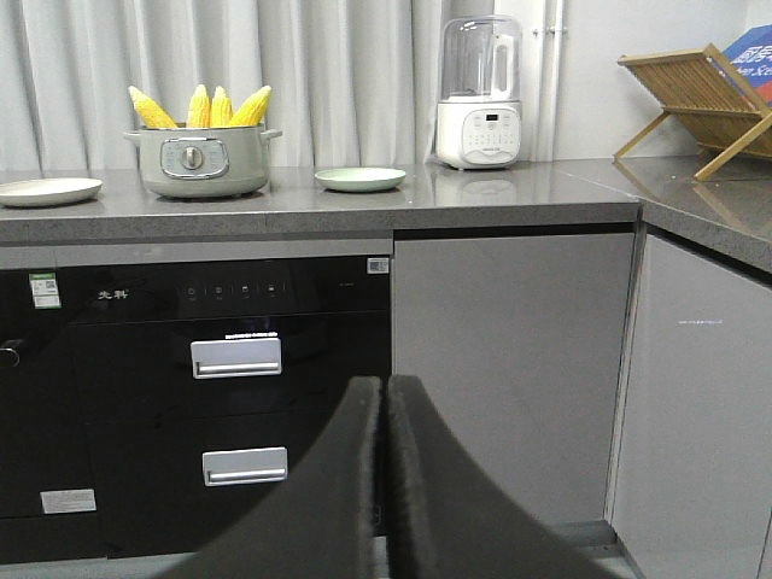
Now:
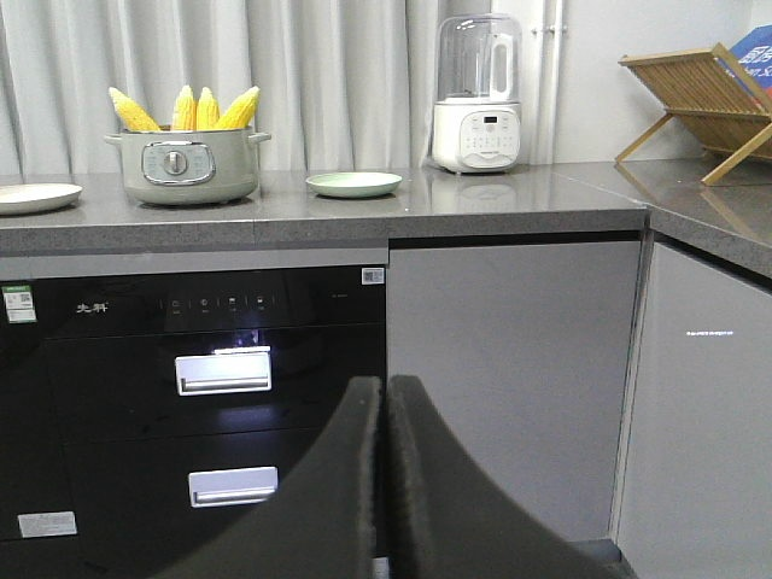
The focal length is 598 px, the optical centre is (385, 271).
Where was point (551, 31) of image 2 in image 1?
[552, 32]
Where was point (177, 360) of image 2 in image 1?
[193, 344]
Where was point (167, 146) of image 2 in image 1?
[184, 142]
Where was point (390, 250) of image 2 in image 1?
[394, 241]
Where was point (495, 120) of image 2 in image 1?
[496, 117]
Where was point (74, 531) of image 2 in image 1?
[93, 508]
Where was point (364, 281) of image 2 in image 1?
[370, 270]
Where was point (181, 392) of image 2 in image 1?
[196, 375]
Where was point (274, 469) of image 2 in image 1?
[284, 450]
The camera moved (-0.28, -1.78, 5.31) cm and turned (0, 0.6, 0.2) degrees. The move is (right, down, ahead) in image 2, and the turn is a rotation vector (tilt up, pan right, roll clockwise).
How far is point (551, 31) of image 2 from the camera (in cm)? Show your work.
In image 1: (552, 32)
Lens distortion: small
Without the rotation = (552, 32) rotated by (0, -0.6, -0.2) degrees = (544, 32)
Parallax in x = 544 - 551 = -7 px, too small to triangulate
Depth ≈ 151.7 cm
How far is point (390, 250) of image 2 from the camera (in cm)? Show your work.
In image 1: (394, 241)
Lens distortion: small
Without the rotation = (394, 241) rotated by (0, -0.6, -0.2) degrees = (388, 241)
Parallax in y = 241 - 250 = -9 px, too small to triangulate
Depth ≈ 102.5 cm
